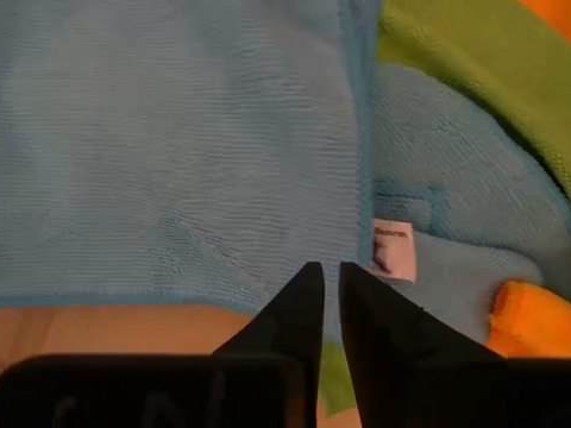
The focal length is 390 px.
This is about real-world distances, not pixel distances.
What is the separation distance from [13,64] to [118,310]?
0.12 metres

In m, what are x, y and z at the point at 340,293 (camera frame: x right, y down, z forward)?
(0.014, 0.020, 0.097)

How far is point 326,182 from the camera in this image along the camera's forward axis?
0.439ft

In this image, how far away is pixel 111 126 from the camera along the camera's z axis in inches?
6.41

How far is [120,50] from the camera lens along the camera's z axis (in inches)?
6.39

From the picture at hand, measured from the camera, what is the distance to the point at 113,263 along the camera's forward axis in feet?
0.57

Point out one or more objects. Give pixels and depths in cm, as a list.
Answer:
- white label [391, 247]: 13.6 cm

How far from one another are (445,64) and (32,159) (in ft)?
0.60

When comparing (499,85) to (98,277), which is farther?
(98,277)

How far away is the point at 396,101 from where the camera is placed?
0.15m

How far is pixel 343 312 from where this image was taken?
0.10m

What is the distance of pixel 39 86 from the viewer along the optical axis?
0.17 metres

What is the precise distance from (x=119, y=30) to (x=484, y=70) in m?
0.15

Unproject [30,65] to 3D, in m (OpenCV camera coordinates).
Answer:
(-0.110, -0.064, 0.170)

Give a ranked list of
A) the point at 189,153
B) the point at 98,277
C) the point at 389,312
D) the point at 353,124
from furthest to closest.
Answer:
the point at 98,277 → the point at 189,153 → the point at 353,124 → the point at 389,312

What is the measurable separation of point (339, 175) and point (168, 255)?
85 mm

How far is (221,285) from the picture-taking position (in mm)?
165

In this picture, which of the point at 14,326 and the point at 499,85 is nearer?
the point at 499,85
